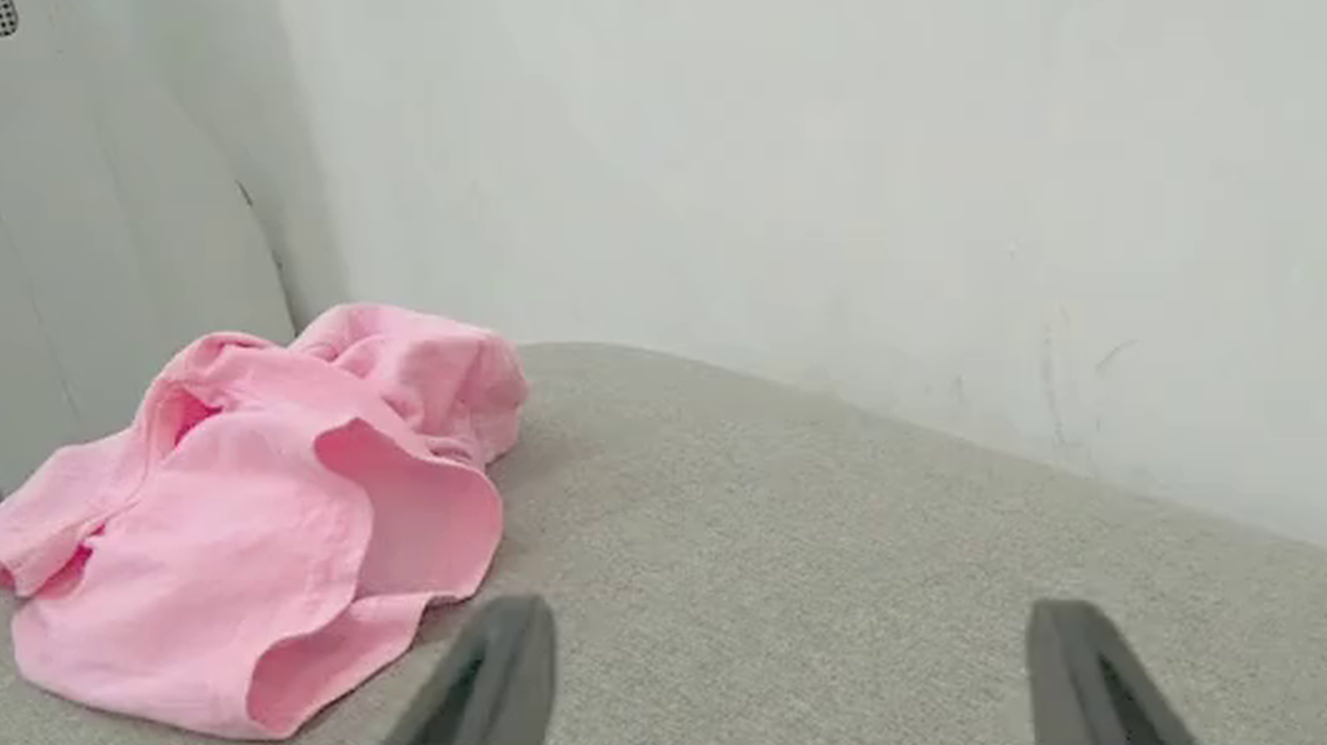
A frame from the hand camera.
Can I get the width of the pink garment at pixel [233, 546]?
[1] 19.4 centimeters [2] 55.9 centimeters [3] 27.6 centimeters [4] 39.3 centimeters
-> 1
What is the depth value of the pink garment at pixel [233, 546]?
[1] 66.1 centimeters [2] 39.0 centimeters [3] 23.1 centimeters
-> 2
